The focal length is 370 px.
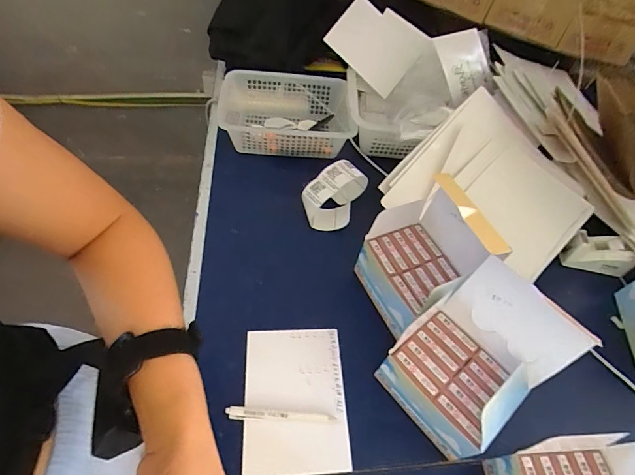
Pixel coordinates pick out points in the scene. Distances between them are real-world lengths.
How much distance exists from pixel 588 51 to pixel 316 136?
2.858ft

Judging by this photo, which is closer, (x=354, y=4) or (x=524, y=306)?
(x=524, y=306)

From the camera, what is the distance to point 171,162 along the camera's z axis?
1626mm

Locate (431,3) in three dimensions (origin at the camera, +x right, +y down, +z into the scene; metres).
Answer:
(0.322, -0.662, 1.032)

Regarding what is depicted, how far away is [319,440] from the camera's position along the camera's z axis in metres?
0.453

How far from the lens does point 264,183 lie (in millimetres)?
743

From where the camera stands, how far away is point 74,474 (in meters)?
0.303

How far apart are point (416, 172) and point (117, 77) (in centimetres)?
133.8

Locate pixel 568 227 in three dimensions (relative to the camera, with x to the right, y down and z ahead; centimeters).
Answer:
(44.3, -1.8, 64.6)

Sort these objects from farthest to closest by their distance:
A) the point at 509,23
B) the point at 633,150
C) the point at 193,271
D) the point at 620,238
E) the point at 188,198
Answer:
the point at 188,198 → the point at 509,23 → the point at 633,150 → the point at 620,238 → the point at 193,271

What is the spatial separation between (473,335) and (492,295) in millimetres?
63

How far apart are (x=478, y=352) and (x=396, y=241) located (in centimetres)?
18.8

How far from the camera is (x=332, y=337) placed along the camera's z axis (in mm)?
537

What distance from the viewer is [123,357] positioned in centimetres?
26.8

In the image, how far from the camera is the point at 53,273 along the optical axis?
13.31 inches

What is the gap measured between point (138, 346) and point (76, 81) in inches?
61.68

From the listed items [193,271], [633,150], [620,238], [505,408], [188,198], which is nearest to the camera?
[505,408]

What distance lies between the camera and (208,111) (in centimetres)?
80.8

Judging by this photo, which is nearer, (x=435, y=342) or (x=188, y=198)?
(x=435, y=342)

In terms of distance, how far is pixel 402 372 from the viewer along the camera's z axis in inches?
17.38

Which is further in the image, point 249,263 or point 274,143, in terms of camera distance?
point 274,143

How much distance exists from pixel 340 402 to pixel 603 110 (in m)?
0.876

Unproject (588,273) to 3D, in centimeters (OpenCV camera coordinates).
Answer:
(49.7, 6.5, 67.0)
